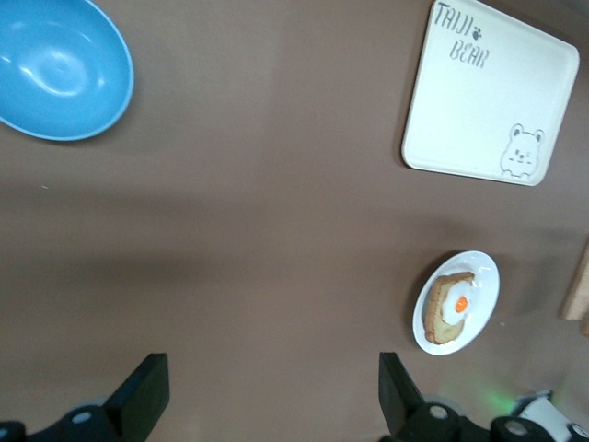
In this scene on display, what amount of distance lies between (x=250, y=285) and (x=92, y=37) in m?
0.354

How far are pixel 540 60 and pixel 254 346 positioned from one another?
711mm

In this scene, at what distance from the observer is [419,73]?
0.541 metres

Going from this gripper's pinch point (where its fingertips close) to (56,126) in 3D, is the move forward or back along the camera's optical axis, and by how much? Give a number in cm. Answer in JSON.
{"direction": "forward", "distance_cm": 19.0}

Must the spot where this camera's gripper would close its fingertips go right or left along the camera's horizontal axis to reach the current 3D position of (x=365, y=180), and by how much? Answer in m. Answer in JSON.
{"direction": "right", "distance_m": 0.117}

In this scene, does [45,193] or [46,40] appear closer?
[46,40]

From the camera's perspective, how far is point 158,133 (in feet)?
1.376

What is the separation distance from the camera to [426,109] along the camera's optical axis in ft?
1.864

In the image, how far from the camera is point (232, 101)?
1.457 feet

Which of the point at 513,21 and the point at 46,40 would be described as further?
the point at 513,21

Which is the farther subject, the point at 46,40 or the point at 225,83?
the point at 225,83

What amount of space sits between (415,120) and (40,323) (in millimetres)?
587

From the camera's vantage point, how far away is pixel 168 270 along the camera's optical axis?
0.469 meters

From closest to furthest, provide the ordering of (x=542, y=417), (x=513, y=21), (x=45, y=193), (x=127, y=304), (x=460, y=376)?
(x=45, y=193) < (x=127, y=304) < (x=513, y=21) < (x=460, y=376) < (x=542, y=417)

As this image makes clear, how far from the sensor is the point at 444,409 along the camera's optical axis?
0.103m

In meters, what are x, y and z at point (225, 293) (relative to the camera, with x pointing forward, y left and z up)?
(0.512, 0.103, -0.098)

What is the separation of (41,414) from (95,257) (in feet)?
0.725

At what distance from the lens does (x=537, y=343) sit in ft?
3.066

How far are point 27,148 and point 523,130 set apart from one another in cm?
78.0

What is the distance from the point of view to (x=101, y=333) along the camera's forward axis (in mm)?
455

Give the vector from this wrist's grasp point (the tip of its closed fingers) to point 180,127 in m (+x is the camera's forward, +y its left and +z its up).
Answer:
(0.263, 0.130, 0.180)

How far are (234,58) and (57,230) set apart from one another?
0.946 ft

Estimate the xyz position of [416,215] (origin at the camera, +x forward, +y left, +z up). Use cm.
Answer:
(62.5, -20.9, 1.8)

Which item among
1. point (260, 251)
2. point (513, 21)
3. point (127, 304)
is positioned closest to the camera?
point (127, 304)

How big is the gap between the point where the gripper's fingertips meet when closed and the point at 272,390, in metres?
0.487

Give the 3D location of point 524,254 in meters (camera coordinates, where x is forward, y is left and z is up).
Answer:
(0.795, -0.509, -0.066)

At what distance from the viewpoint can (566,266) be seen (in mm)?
887
